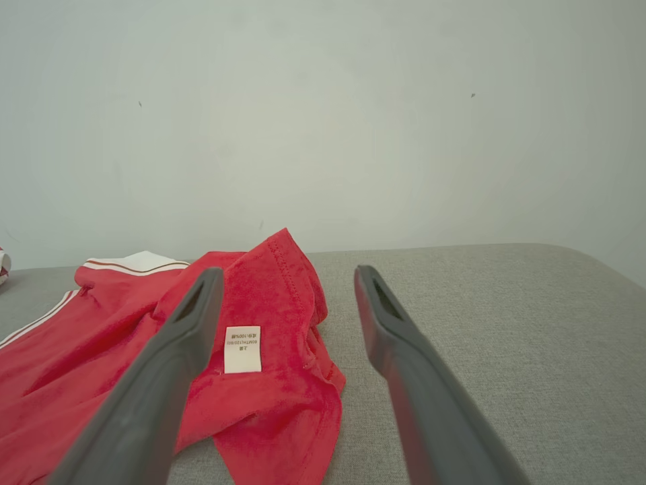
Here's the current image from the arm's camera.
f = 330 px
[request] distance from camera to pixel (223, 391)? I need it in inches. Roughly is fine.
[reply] Seen from the camera, pixel (223, 391) lies at a depth of 8 in.
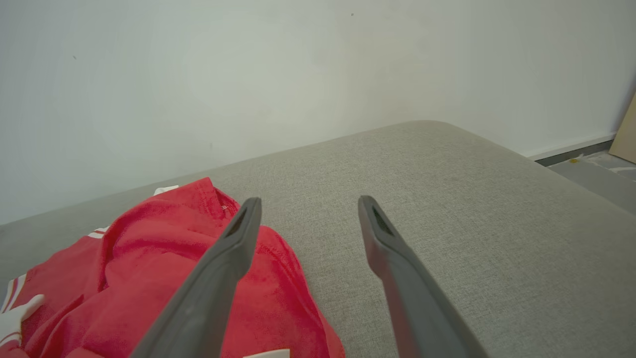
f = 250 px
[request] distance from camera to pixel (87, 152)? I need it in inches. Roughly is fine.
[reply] Seen from the camera, pixel (87, 152) lies at a depth of 21 in.
